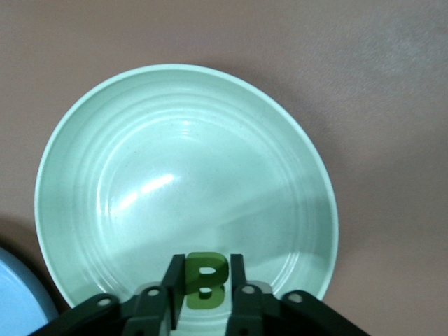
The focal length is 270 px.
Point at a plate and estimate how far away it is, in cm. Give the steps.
Location: (175, 159)
Opposite edges: (35, 188), (328, 178)
Span in the image = sqrt((328 - 35)**2 + (188 - 178)**2) = 293 px
True span ~ 18.8 cm
Depth = focal length * true span / span in the image = 270 * 18.8 / 293 = 17.3 cm
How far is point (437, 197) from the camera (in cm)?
16.4
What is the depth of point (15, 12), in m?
0.198
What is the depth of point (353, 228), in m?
0.176
